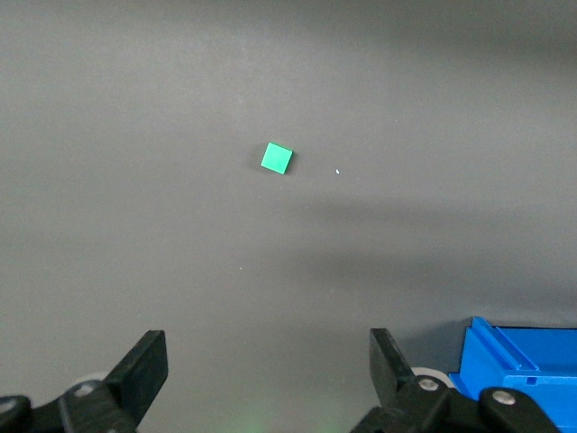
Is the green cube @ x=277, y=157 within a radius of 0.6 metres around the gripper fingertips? yes
